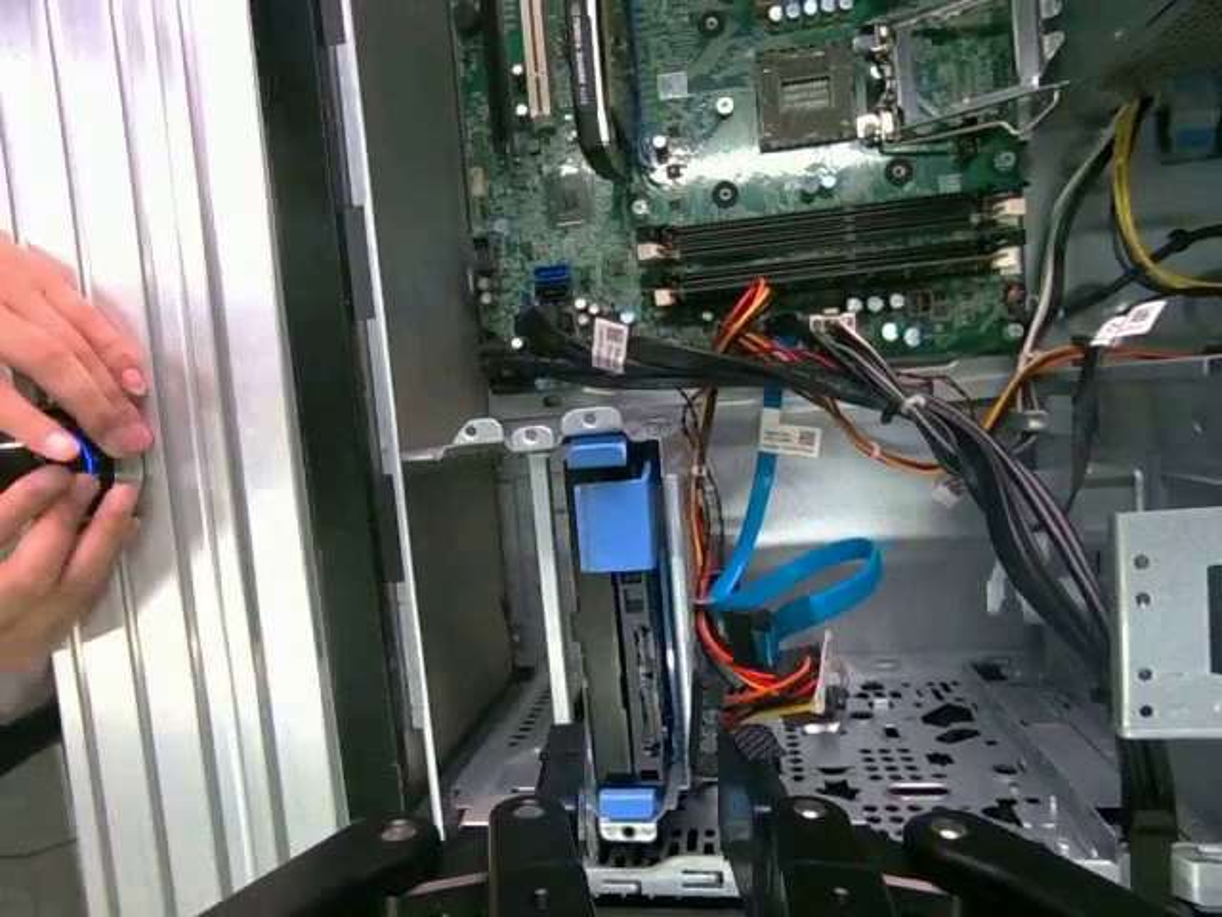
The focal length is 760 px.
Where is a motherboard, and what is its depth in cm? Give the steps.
Location: (673, 151)
Edges: (468, 180), (1024, 180)
Span in the image = 1024 − 468 = 556 px
Physical span ≈ 24.5 cm
Distance from the camera = focal length × physical span / span in the image = 760 × 24.5 / 556 = 33.5 cm
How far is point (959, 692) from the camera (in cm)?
33.6
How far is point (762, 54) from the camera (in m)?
0.33
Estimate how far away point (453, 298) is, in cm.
32.9
